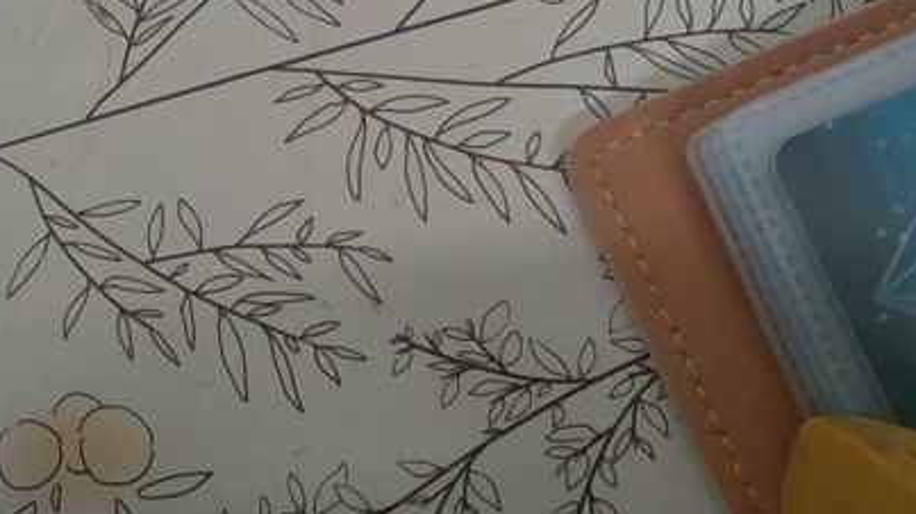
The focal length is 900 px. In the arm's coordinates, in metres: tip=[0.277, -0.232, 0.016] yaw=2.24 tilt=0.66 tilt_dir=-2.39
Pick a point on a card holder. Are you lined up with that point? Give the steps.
Card holder: pixel (630, 176)
Going straight down, the gripper lands at: (355, 457)
Offset right in the picture ≈ 0.033 m
Offset up in the picture ≈ 0.032 m
Picture right, in the arm's axes = (cos(yaw), sin(yaw)) = (cos(2.24), sin(2.24)) = (-0.620, 0.784)
Picture up, in the arm's axes = (-sin(yaw), cos(yaw)) = (-0.784, -0.620)
Move = offset right × picture right + offset up × picture up = 0.033 × (-0.620, 0.784) + 0.032 × (-0.784, -0.620) = (-0.046, 0.006) m
Goal = tip + move = (0.277, -0.232) + (-0.046, 0.006) = (0.231, -0.226) m
Length of the move = √((-0.046)² + 0.006²) = 0.046 m
Lined up (within 0.02 m)? 0.046 ≥ 0.02, so no
